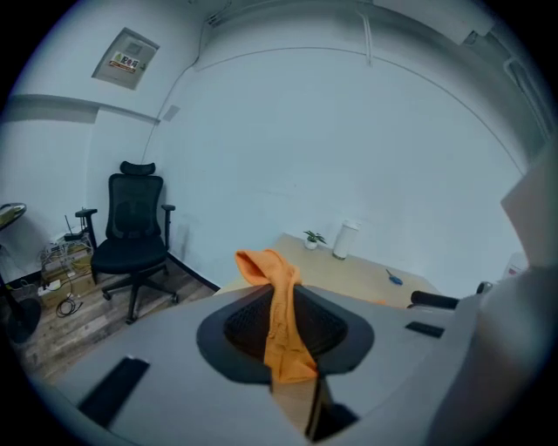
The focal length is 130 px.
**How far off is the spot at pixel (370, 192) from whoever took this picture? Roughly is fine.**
61 centimetres, roughly.

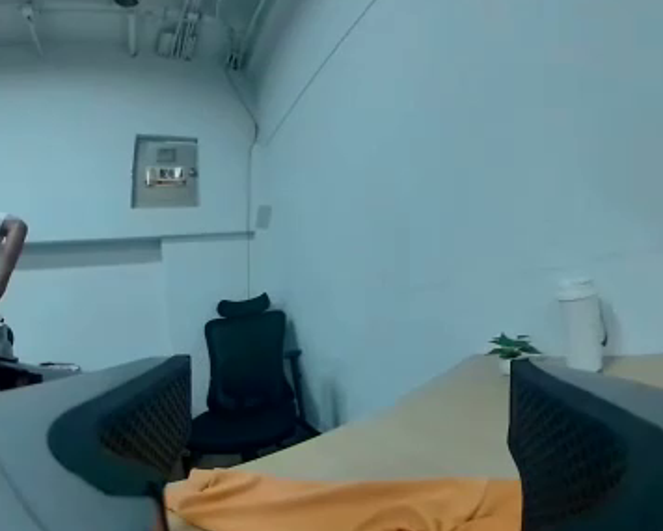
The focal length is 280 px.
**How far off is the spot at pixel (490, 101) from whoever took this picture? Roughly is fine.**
60 centimetres, roughly.

